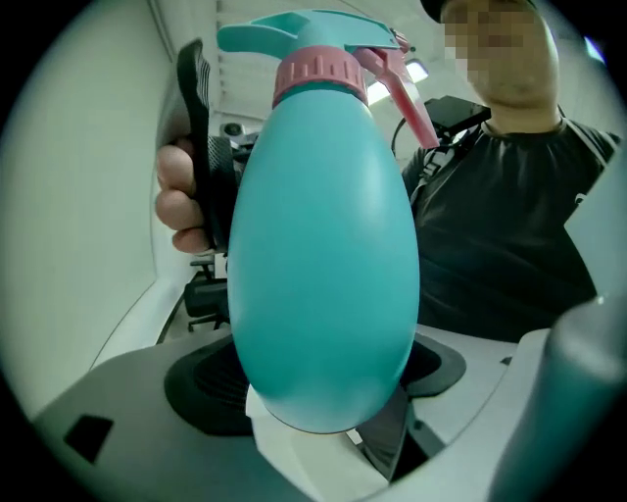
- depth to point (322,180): 3.1 inches
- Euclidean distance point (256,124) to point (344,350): 124.4 inches
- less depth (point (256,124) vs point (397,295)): Point (397,295)
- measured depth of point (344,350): 2.9 inches
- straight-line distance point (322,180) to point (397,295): 3.1 inches
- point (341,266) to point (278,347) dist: 2.4 inches
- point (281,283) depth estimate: 3.0 inches
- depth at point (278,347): 3.1 inches
